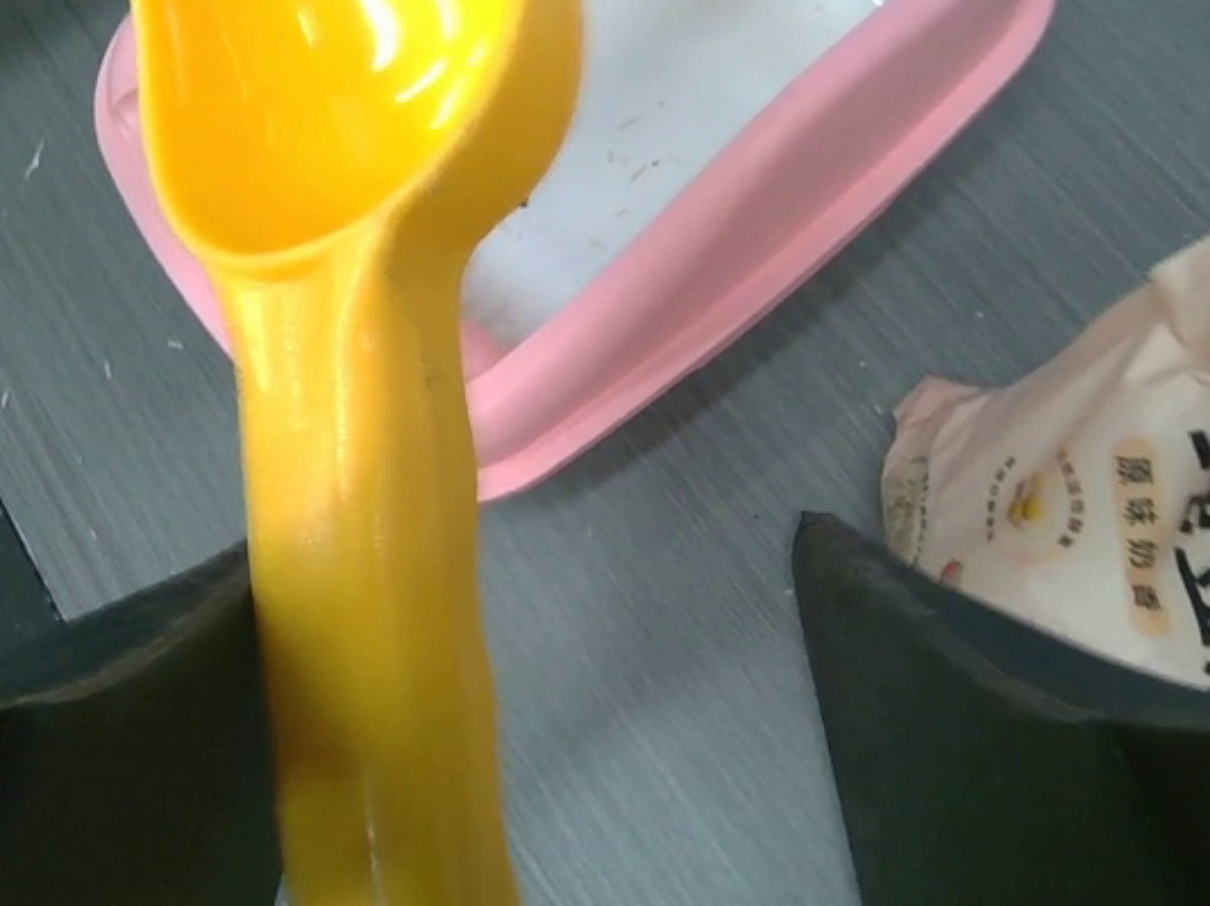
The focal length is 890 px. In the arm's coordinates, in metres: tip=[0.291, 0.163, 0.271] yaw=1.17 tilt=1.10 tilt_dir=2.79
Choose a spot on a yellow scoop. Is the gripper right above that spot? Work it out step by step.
Yellow scoop: pixel (359, 44)
Spot straight below the gripper: (635, 586)
Gap right in the picture ≈ -0.026 m
Gap up in the picture ≈ 0.065 m
Picture right, in the arm's axes = (cos(yaw), sin(yaw)) = (cos(1.17), sin(1.17)) = (0.390, 0.921)
Picture up, in the arm's axes = (-sin(yaw), cos(yaw)) = (-0.921, 0.390)
Move = gap right * picture right + gap up * picture up = -0.026 * (0.390, 0.921) + 0.065 * (-0.921, 0.390) = (-0.070, 0.001) m
Goal = tip + move = (0.291, 0.163) + (-0.070, 0.001) = (0.221, 0.164) m
Distance to move = sqrt((-0.070)^2 + 0.001^2) = 0.070 m
Lined up (within 0.02 m)? 0.070 >= 0.02, so no
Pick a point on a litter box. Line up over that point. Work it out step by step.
Litter box: pixel (797, 32)
Spot straight below the gripper: (635, 586)
Gap right in the picture ≈ 0.083 m
Gap up in the picture ≈ 0.268 m
Picture right, in the arm's axes = (cos(yaw), sin(yaw)) = (cos(1.17), sin(1.17)) = (0.390, 0.921)
Picture up, in the arm's axes = (-sin(yaw), cos(yaw)) = (-0.921, 0.390)
Move = gap right * picture right + gap up * picture up = 0.083 * (0.390, 0.921) + 0.268 * (-0.921, 0.390) = (-0.214, 0.181) m
Goal = tip + move = (0.291, 0.163) + (-0.214, 0.181) = (0.077, 0.344) m
Distance to move = sqrt((-0.214)^2 + 0.181^2) = 0.280 m
Lined up before the move (within 0.02 m)? 0.280 >= 0.02, so no
